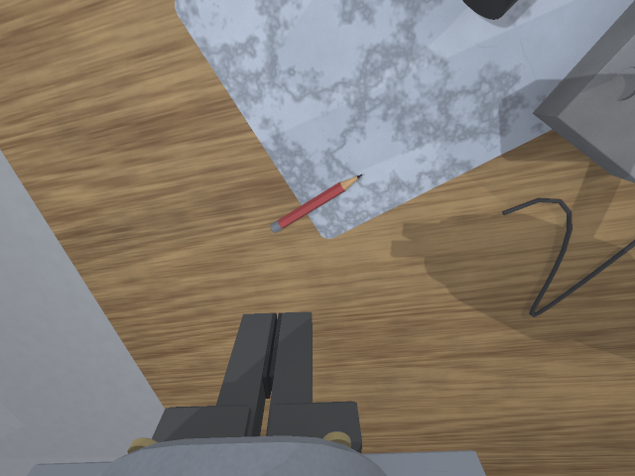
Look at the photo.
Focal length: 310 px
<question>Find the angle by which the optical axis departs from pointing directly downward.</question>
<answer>27 degrees</answer>
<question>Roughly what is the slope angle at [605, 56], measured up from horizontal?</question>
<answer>90 degrees</answer>
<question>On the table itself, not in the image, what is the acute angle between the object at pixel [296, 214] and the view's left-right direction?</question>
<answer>34 degrees</answer>
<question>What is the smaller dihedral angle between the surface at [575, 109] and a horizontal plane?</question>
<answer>0 degrees</answer>
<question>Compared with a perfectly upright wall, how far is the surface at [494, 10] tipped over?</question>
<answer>0 degrees</answer>
